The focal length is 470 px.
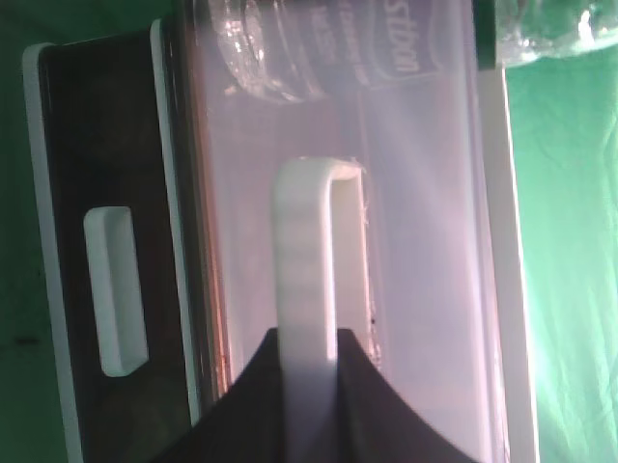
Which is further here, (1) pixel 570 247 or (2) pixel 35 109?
(1) pixel 570 247

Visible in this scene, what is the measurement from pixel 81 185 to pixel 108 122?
0.148ft

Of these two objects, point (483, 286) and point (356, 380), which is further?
point (483, 286)

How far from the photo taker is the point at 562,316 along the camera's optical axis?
0.473 metres

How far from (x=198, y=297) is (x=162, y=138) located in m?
0.103

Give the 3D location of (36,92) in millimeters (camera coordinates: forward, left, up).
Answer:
(316, 182, 81)

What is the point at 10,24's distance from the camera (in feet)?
1.019

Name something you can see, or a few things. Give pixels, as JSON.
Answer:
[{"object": "open pink drawer", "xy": [406, 241]}]

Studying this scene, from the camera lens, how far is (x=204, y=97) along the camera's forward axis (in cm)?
29.3

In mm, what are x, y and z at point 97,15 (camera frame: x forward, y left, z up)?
(411, 184, 170)

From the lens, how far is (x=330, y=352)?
9.3 cm

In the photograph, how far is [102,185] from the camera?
311mm

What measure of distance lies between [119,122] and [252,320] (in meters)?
0.155

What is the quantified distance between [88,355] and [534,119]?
44.4 cm

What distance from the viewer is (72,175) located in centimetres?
31.5

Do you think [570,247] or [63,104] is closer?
[63,104]

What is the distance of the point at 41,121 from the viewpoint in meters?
0.316

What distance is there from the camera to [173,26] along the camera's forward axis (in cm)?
30.2
